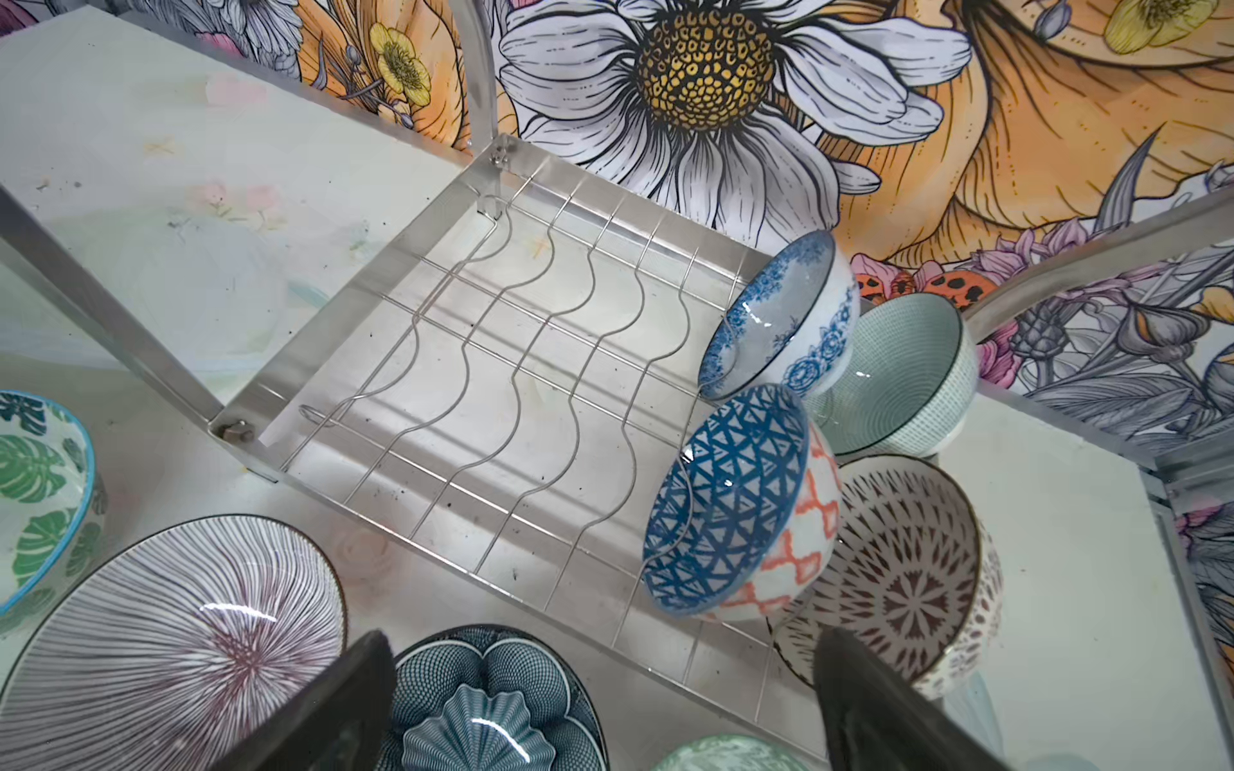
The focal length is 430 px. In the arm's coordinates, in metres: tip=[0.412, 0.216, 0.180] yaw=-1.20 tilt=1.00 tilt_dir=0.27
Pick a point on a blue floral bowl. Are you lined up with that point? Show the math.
Blue floral bowl: pixel (812, 351)
Where the gripper would land, going straight down: (560, 665)
Error right in the picture ≈ 0.125 m
Error up in the picture ≈ 0.137 m
Picture right, in the arm's axes = (cos(yaw), sin(yaw)) = (cos(-1.20), sin(-1.20)) = (0.362, -0.932)
Picture up, in the arm's axes = (-sin(yaw), cos(yaw)) = (0.932, 0.362)
Move = error right × picture right + error up × picture up = 0.125 × (0.362, -0.932) + 0.137 × (0.932, 0.362) = (0.173, -0.067) m
Target = tip + move = (0.412, 0.216) + (0.173, -0.067) = (0.585, 0.149) m
Length of the move = √(0.173² + (-0.067)²) = 0.186 m
Lined up (within 0.02 m)? 0.186 ≥ 0.02, so no
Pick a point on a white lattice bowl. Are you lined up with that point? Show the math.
White lattice bowl: pixel (906, 587)
Where the gripper would land, going straight down: (560, 665)
Error right in the picture ≈ 0.181 m
Error up in the picture ≈ 0.034 m
Picture right, in the arm's axes = (cos(yaw), sin(yaw)) = (cos(-1.20), sin(-1.20)) = (0.362, -0.932)
Picture up, in the arm's axes = (-sin(yaw), cos(yaw)) = (0.932, 0.362)
Move = error right × picture right + error up × picture up = 0.181 × (0.362, -0.932) + 0.034 × (0.932, 0.362) = (0.097, -0.156) m
Target = tip + move = (0.412, 0.216) + (0.097, -0.156) = (0.509, 0.060) m
Length of the move = √(0.097² + (-0.156)²) = 0.184 m
Lined up (within 0.02 m)? 0.184 ≥ 0.02, so no
